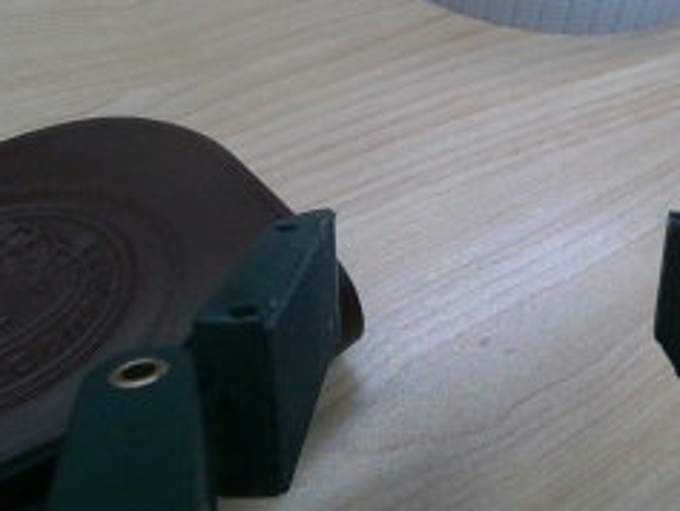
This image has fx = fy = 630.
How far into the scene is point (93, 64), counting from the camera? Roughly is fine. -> around 21 cm
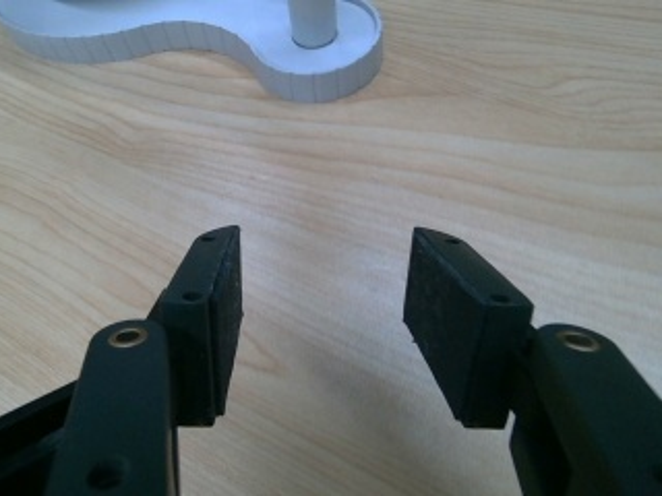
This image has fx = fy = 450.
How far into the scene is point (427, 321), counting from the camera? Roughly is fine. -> around 9 cm
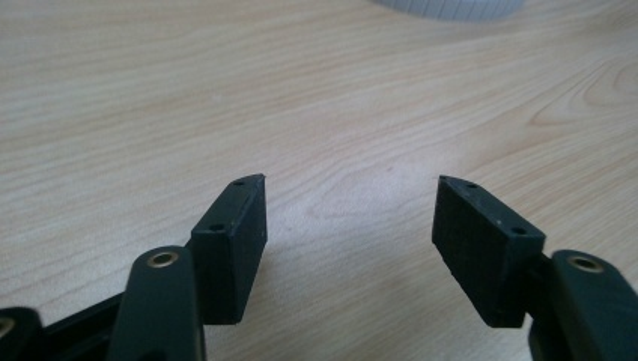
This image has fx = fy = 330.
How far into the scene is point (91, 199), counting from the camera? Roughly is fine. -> around 12 cm
